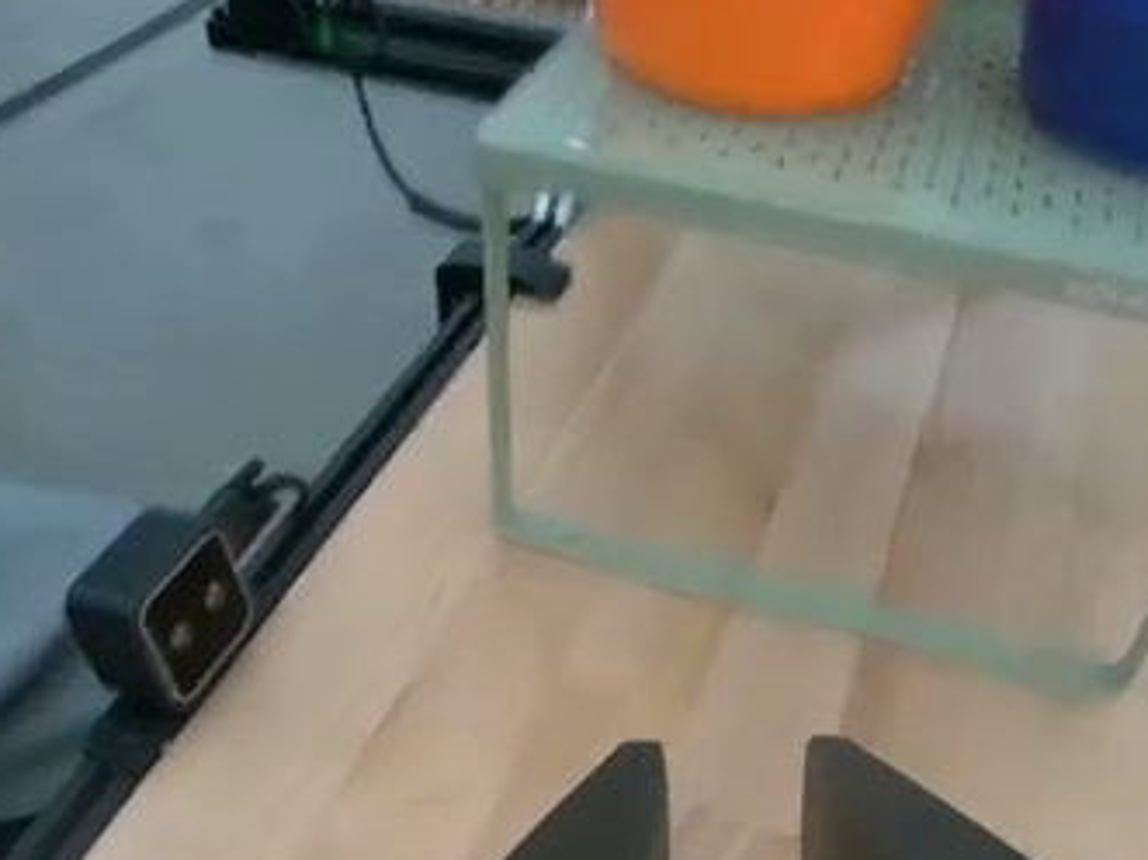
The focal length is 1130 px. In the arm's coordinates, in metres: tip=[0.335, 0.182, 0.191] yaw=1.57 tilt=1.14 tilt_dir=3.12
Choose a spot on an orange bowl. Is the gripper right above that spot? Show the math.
Orange bowl: at (757, 36)
Spot straight below the gripper: below the image
Offset right in the image ≈ 0.023 m
Offset up in the image ≈ 0.267 m
Image right, in the arm's axes = (cos(yaw), sin(yaw)) = (cos(1.57), sin(1.57)) = (0.001, 1.000)
Image up, in the arm's axes = (-sin(yaw), cos(yaw)) = (-1.000, 0.001)
Move = offset right × image right + offset up × image up = 0.023 × (0.001, 1.000) + 0.267 × (-1.000, 0.001) = (-0.267, 0.023) m
Target = tip + move = (0.335, 0.182) + (-0.267, 0.023) = (0.068, 0.205) m
Distance to move = √((-0.267)² + 0.023²) = 0.268 m
Lined up (within 0.02 m)? 0.268 ≥ 0.02, so no
